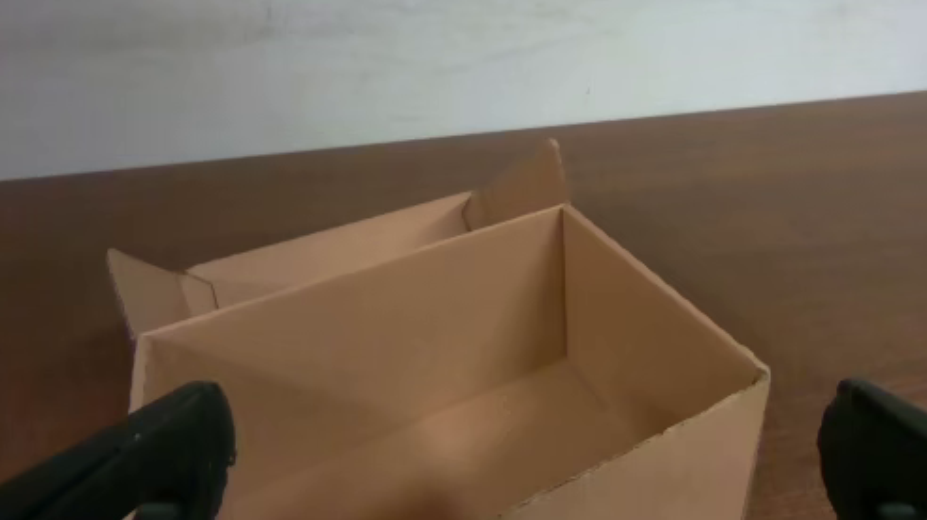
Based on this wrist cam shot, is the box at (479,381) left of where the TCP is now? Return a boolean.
true
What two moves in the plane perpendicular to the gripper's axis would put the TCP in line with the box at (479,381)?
Aligning the claw with the box at (479,381) in the end effector's frame takes 3.1 cm to the left and 16.2 cm down.
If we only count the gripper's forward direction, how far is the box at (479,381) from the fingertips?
In the gripper's forward direction, the gap from the tips to the box at (479,381) measures 17.9 cm.
